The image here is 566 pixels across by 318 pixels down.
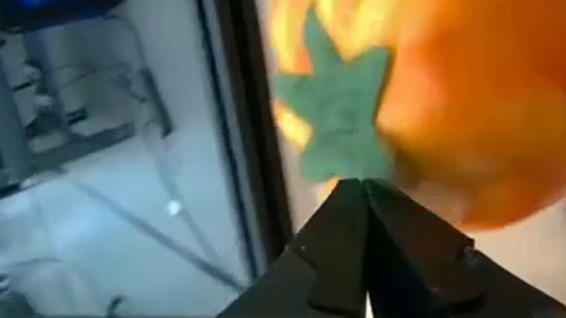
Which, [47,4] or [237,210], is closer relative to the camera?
[237,210]

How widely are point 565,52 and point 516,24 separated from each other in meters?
0.011

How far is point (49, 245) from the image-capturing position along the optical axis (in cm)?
478.3

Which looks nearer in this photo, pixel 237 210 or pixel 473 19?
pixel 473 19

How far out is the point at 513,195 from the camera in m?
0.104

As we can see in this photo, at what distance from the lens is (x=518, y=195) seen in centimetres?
10.4

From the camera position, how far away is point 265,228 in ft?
0.815

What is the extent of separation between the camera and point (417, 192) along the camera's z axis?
0.336ft

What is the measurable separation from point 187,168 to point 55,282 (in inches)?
135.15

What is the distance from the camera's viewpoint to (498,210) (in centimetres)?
10.6

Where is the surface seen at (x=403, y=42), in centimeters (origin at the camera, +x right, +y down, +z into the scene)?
(2.2, -2.1, 9.6)

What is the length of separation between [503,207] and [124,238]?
132.00 inches

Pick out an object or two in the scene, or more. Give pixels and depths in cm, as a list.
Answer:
- dark frame rail (237, 42): 22.1 cm

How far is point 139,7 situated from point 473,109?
2163 millimetres

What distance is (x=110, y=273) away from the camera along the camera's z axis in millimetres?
3730

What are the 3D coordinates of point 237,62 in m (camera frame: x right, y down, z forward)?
(-0.018, -0.040, 0.220)

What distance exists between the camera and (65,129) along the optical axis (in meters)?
2.596
